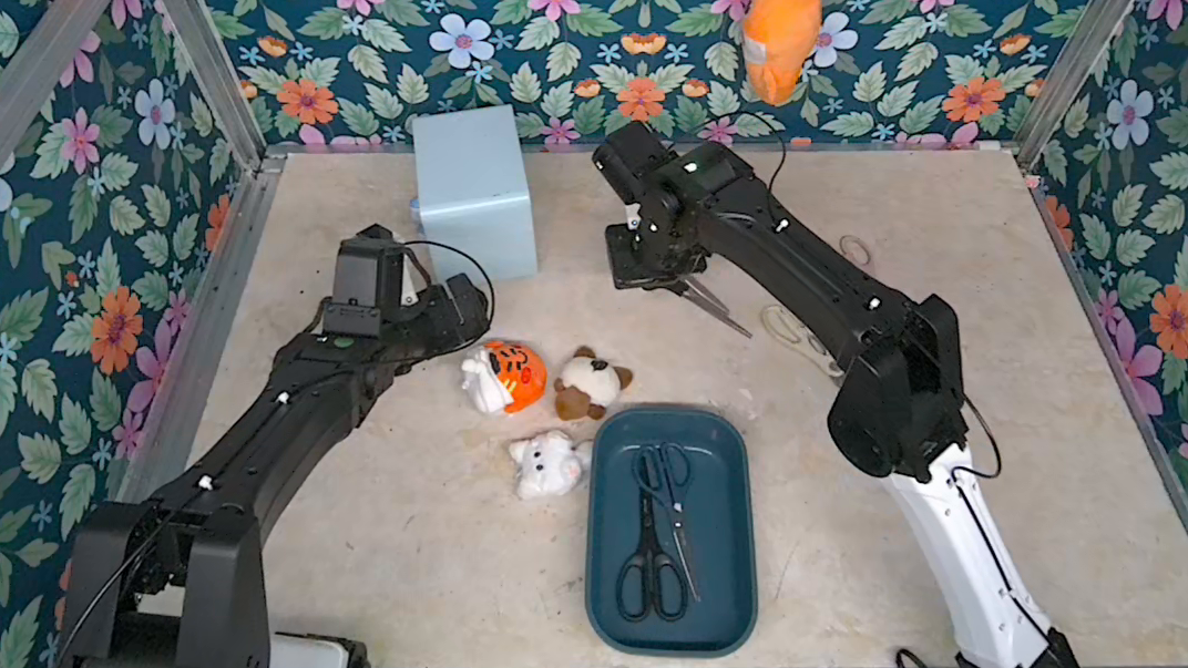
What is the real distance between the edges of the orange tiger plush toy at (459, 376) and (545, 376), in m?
0.098
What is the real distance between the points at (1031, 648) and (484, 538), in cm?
51.7
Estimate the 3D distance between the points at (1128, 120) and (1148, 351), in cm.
29.4
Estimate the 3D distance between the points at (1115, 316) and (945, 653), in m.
0.529
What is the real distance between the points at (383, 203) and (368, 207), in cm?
2.3
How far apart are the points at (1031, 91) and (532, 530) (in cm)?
93.5
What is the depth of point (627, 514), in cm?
87.8
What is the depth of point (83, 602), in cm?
43.0
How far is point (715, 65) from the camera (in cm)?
115.5
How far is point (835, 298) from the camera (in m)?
0.618
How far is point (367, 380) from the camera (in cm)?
64.7
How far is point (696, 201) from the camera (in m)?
0.682
